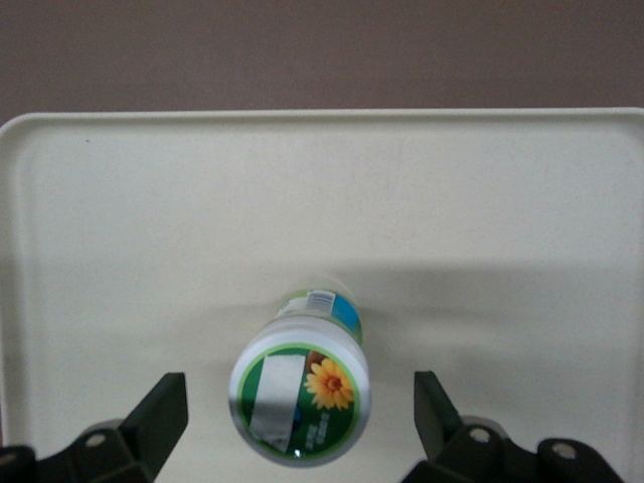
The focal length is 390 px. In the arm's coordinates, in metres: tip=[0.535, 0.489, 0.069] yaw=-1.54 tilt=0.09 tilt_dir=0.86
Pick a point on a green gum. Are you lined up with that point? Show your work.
Green gum: at (298, 401)
Going straight down, the gripper lands at: (302, 375)
Error right in the image ~ 0.000 m
Error up in the image ~ -0.006 m
Image right, in the arm's axes = (cos(yaw), sin(yaw)) = (cos(-1.54), sin(-1.54)) = (0.031, -1.000)
Image up, in the arm's axes = (-sin(yaw), cos(yaw)) = (1.000, 0.031)
Move = error right * image right + error up * image up = 0.000 * (0.031, -1.000) + (-0.006) * (1.000, 0.031) = (-0.006, 0.000) m
New position = tip + move = (0.535, 0.489) + (-0.006, 0.000) = (0.529, 0.489) m
Length of the move = sqrt((-0.006)**2 + 0.000**2) = 0.006 m
Lined up (within 0.02 m)? 0.006 < 0.02, so yes
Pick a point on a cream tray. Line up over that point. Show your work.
Cream tray: at (453, 200)
Going straight down, the gripper lands at: (302, 375)
Error right in the image ~ 0.077 m
Error up in the image ~ 0.070 m
Image right, in the arm's axes = (cos(yaw), sin(yaw)) = (cos(-1.54), sin(-1.54)) = (0.031, -1.000)
Image up, in the arm's axes = (-sin(yaw), cos(yaw)) = (1.000, 0.031)
Move = error right * image right + error up * image up = 0.077 * (0.031, -1.000) + 0.070 * (1.000, 0.031) = (0.072, -0.075) m
New position = tip + move = (0.535, 0.489) + (0.072, -0.075) = (0.607, 0.414) m
Length of the move = sqrt(0.072**2 + (-0.075)**2) = 0.104 m
Lined up before the move (within 0.02 m)? 0.104 >= 0.02, so no
